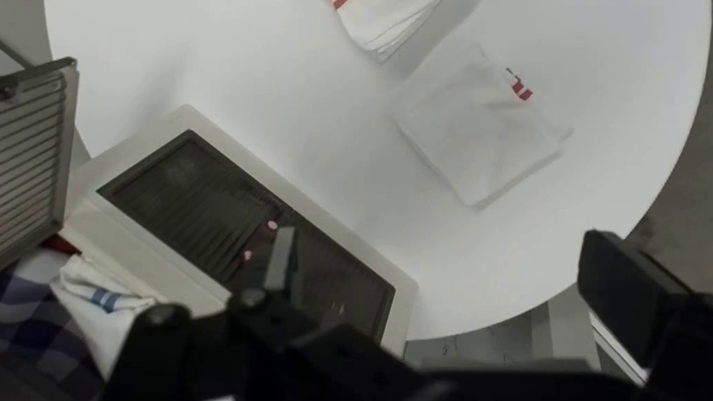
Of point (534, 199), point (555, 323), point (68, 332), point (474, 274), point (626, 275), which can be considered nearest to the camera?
point (626, 275)

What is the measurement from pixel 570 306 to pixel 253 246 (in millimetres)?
763

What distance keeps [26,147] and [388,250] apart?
52.2 centimetres

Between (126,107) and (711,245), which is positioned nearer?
(126,107)

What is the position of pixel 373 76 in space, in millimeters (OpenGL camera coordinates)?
(22, 167, -681)

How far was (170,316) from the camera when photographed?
10.6cm

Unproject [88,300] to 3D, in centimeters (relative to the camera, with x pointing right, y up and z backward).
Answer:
(-27.2, -10.2, -51.2)

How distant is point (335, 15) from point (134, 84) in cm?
35.9

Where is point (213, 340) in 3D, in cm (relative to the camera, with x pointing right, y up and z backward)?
(-3.1, -3.1, -11.1)

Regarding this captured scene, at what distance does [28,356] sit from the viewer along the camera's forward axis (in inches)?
24.42

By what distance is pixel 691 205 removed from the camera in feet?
4.501

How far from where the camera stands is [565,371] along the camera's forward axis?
98mm

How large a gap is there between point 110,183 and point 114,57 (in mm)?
294

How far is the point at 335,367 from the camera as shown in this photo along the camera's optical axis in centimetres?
8.9

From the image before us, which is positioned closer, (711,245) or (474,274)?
(474,274)

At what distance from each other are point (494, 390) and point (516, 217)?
65.9 cm

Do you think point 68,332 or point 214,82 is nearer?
point 68,332

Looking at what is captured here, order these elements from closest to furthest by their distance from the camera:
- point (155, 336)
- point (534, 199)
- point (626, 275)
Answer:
point (155, 336) → point (626, 275) → point (534, 199)

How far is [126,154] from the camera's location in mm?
639

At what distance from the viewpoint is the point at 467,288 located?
2.628 feet

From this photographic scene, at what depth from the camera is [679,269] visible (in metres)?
1.460

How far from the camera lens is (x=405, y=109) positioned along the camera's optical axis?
68.5 cm

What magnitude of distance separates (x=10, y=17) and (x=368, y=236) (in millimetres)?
984
